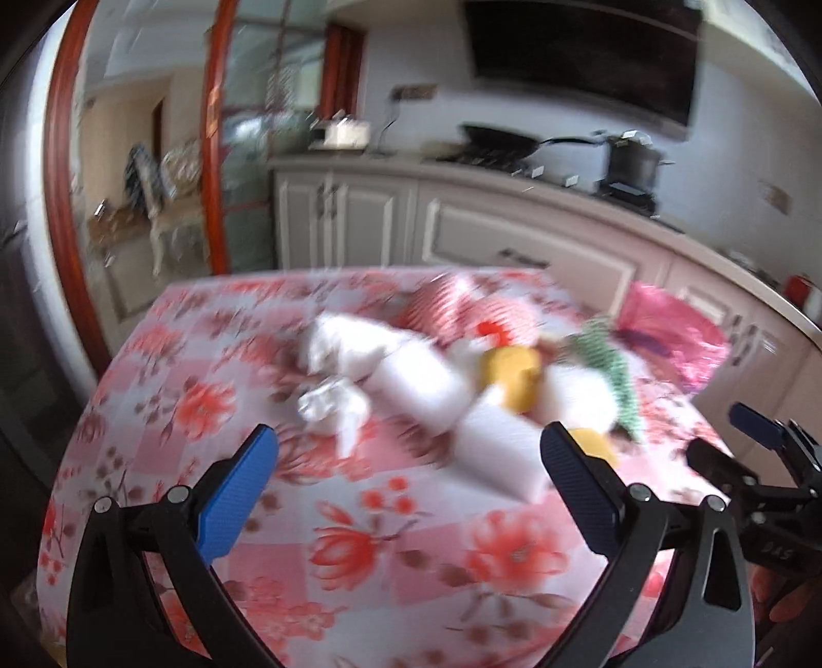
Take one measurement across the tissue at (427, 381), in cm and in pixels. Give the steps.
Physical span ≈ 6.3 cm
Endpoints: (404, 412), (444, 359)
Span in pixels = √((444 - 404)² + (412 - 359)²) = 66 px
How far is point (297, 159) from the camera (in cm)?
109.6
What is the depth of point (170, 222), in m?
1.866
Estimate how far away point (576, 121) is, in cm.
93.3
